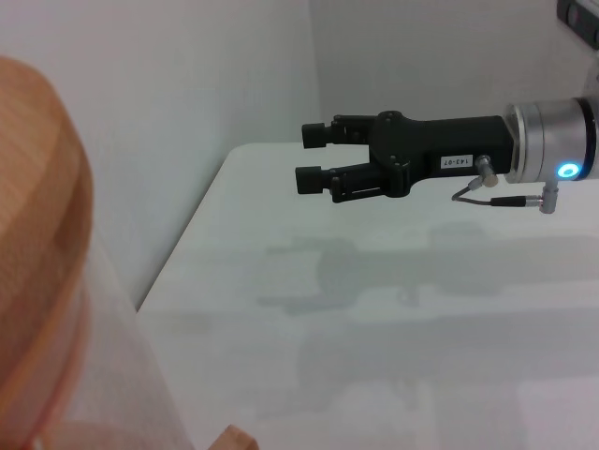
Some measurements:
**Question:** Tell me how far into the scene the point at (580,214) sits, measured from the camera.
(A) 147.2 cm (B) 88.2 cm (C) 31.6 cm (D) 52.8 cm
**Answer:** D

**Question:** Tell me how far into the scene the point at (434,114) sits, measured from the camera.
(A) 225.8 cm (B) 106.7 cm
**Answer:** B

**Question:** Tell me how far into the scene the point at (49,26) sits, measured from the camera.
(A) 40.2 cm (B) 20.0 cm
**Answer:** A

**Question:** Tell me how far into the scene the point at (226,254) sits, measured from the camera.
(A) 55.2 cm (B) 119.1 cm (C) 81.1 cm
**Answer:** A

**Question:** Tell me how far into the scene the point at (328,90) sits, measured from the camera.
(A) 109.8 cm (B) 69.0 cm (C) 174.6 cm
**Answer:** A

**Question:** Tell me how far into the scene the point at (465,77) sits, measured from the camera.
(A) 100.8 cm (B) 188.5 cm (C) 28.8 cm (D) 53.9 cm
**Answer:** A

